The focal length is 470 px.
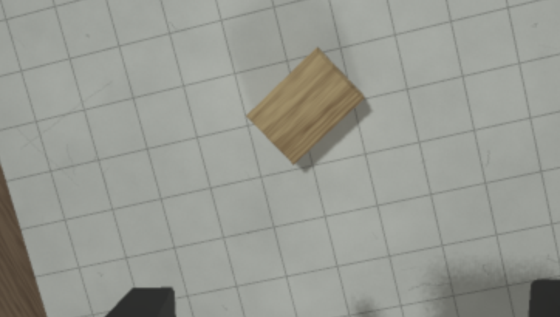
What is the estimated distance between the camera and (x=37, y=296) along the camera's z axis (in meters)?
1.051

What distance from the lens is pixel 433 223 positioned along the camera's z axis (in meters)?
0.247

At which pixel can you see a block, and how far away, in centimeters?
[305, 105], 22.2 centimeters

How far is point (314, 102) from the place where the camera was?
0.724 ft

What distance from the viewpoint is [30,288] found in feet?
3.441
